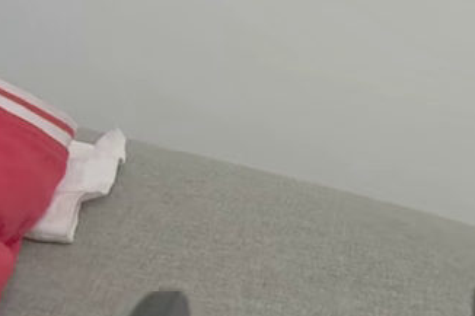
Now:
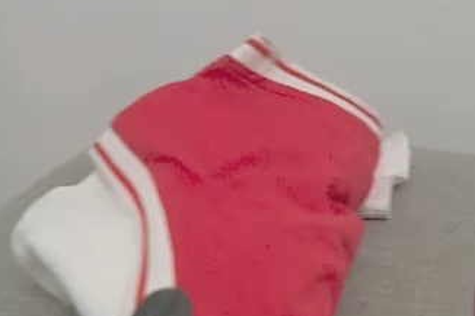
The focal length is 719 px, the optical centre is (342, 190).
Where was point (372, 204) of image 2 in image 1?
[47, 226]
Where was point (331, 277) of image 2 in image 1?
out of view
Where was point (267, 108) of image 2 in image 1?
out of view
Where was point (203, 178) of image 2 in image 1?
out of view
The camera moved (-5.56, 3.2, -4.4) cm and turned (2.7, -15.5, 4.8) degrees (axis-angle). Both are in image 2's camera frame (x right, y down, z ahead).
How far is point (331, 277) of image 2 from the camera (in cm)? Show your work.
Same point in image 1: out of view, so can't triangulate
Depth by eye ~ 29.1 cm
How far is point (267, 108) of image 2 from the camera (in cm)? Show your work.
Same point in image 1: out of view, so can't triangulate
Depth by eye ~ 34.1 cm
